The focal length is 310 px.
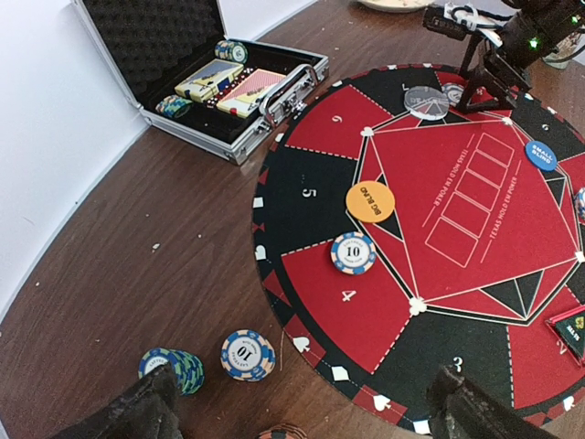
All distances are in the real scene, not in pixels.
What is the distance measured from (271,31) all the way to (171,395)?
0.61 m

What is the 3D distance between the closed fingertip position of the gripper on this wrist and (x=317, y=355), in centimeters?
15.8

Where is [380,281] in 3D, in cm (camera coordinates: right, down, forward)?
(7.1, 4.7, 26.5)

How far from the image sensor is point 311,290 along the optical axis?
270 mm

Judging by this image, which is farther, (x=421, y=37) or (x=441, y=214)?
(x=421, y=37)

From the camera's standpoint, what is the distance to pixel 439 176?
30.7 cm

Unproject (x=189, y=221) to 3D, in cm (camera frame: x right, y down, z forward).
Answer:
(-12.3, -0.7, 32.5)

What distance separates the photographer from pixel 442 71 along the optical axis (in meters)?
0.39

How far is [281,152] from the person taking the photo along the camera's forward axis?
0.35 metres

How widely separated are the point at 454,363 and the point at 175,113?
16.98 inches

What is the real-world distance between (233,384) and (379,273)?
0.536 ft

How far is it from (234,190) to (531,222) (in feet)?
1.08

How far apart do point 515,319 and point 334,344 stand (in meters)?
0.17

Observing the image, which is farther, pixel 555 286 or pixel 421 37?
pixel 421 37

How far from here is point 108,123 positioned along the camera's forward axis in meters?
0.38

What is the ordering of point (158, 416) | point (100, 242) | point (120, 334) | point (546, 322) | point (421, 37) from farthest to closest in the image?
point (421, 37), point (100, 242), point (120, 334), point (546, 322), point (158, 416)

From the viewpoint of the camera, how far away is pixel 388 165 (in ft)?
1.06

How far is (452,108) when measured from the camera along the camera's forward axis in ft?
1.16

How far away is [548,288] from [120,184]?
0.53 metres

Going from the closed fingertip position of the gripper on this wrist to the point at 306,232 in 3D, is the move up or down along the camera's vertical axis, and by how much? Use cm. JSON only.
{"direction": "up", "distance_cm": 4.9}

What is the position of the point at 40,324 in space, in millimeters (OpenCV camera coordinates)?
(-338, 124, 288)

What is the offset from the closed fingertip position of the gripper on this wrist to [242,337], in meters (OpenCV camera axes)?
(-0.049, 0.037, 0.146)

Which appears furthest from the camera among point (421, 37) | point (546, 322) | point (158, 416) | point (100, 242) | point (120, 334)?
point (421, 37)

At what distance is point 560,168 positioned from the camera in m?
0.29

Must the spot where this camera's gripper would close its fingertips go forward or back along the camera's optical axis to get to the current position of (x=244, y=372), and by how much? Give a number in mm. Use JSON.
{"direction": "forward", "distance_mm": 132}

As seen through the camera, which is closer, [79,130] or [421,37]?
[79,130]

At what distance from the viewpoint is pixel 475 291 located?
0.807 ft
